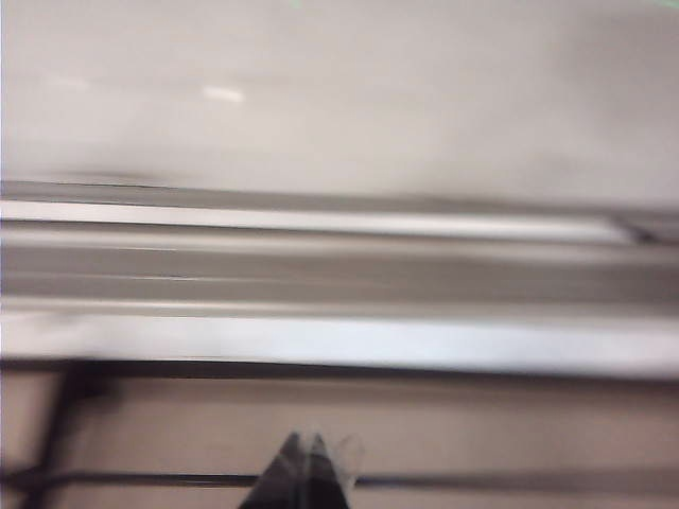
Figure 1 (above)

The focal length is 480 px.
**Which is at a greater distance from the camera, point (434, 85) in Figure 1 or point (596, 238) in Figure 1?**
point (596, 238) in Figure 1

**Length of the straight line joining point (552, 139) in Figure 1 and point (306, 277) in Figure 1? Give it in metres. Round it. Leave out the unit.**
0.18

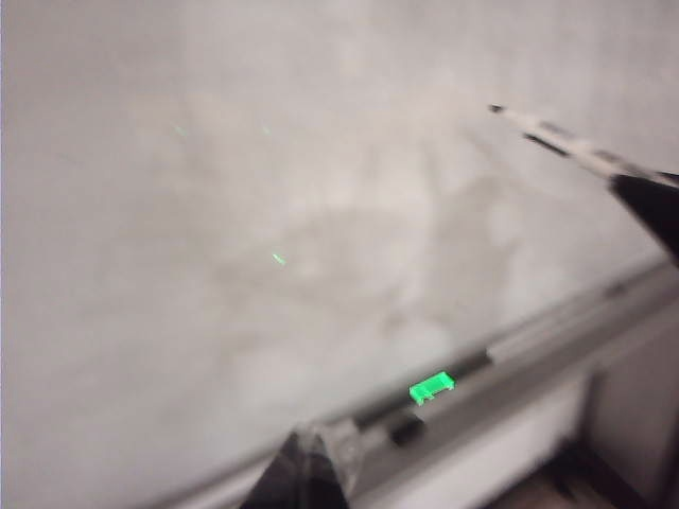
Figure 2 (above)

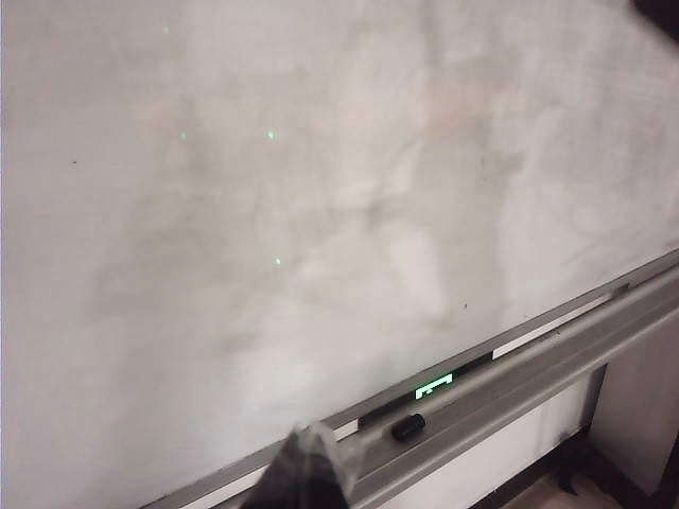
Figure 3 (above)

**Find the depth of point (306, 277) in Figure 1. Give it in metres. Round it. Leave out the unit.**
0.33

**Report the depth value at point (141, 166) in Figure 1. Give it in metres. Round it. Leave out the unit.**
0.30

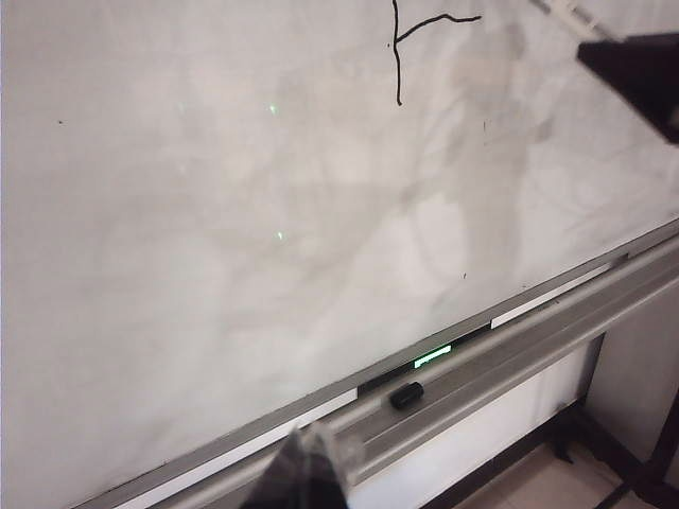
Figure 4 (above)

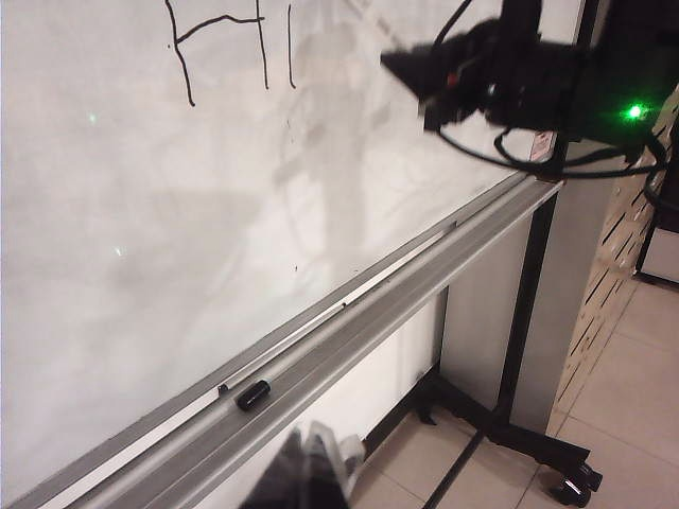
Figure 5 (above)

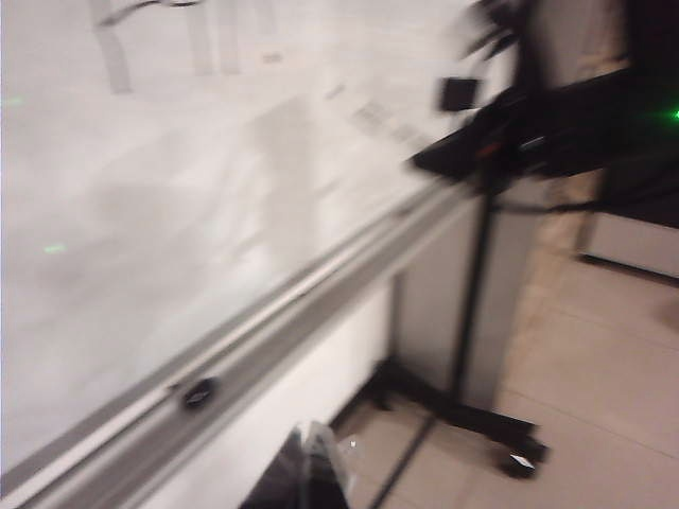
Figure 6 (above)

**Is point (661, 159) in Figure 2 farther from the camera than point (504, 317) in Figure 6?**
no

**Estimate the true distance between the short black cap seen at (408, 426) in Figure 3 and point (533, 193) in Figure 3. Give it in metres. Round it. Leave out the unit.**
0.26

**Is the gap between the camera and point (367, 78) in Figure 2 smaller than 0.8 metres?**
yes

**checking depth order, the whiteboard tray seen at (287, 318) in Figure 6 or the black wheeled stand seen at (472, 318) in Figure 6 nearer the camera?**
whiteboard tray

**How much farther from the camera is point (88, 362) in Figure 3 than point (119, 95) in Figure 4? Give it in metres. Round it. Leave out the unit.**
0.05

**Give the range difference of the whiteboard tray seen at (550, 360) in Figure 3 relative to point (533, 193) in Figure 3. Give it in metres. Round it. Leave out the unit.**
0.09

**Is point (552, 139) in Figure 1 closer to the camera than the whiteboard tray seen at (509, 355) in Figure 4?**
yes

